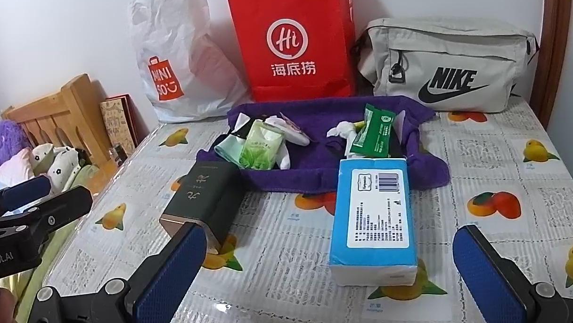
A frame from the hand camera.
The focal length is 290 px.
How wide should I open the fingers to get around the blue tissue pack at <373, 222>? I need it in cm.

I'd estimate 8.8 cm.

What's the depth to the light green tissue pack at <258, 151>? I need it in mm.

I'd estimate 443 mm.

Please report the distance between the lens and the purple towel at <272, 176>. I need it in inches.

I'd estimate 16.4 in.

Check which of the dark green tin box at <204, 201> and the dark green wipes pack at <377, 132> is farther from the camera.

The dark green wipes pack, it's more distant.

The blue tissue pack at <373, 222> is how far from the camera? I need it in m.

The camera is 0.303 m from the blue tissue pack at <373, 222>.

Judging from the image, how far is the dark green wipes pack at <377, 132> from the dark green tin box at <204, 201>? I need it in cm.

The distance is about 27.7 cm.

